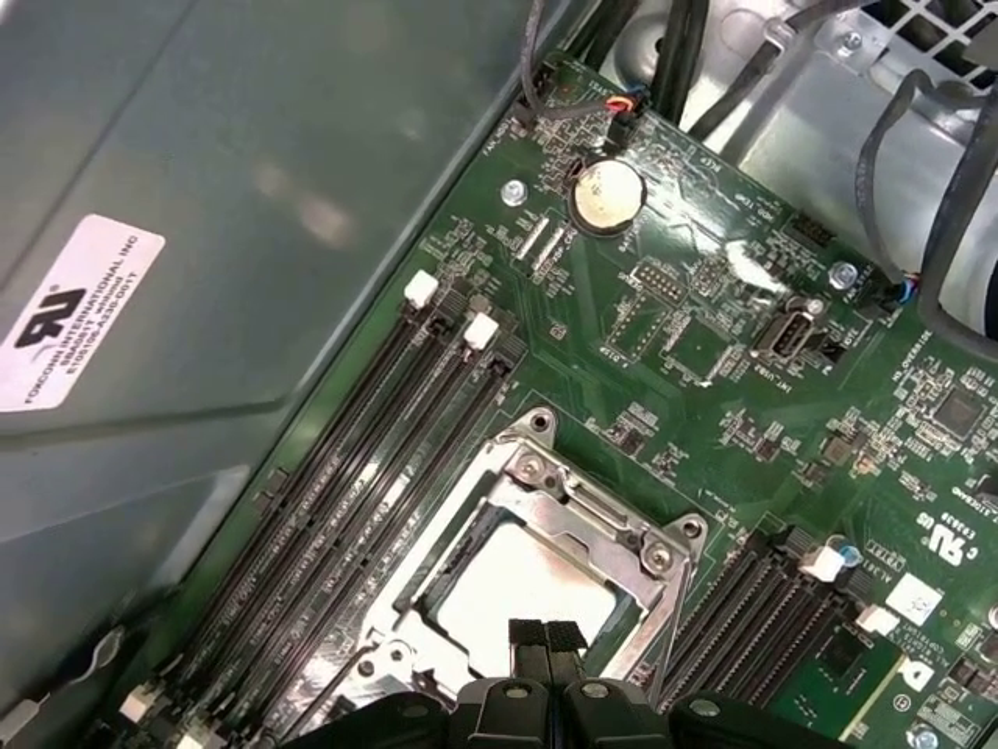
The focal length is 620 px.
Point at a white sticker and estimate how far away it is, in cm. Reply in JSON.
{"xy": [913, 599], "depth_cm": 18.3}
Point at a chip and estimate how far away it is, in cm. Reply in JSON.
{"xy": [961, 409], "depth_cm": 18.1}
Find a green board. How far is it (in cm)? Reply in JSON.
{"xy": [643, 323], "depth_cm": 18.5}
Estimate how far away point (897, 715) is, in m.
0.184
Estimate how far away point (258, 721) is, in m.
0.192
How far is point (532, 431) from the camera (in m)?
0.187
